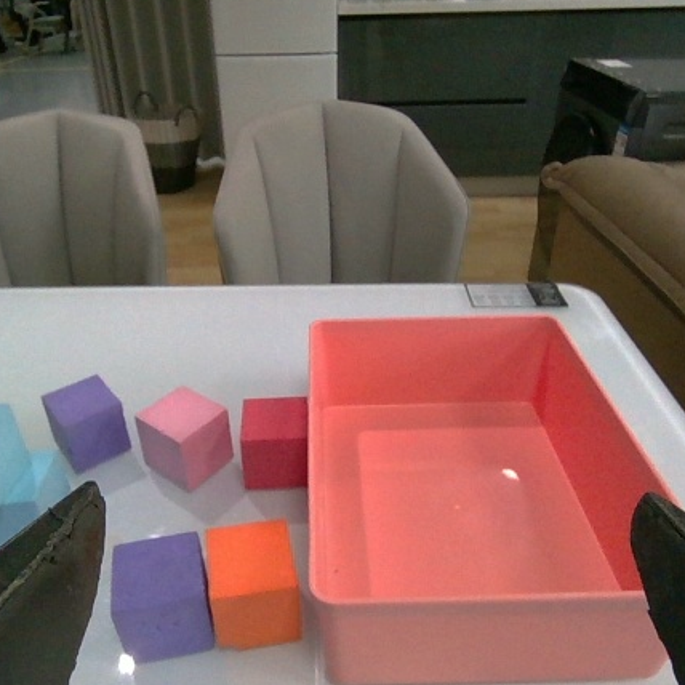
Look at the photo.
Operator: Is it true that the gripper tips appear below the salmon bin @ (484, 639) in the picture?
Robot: No.
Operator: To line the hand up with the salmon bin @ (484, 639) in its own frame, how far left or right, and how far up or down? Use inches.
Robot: The gripper should go 3.7 inches to the right and 10.6 inches down.
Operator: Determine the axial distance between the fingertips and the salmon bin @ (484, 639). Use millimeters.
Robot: 178 millimeters or so.
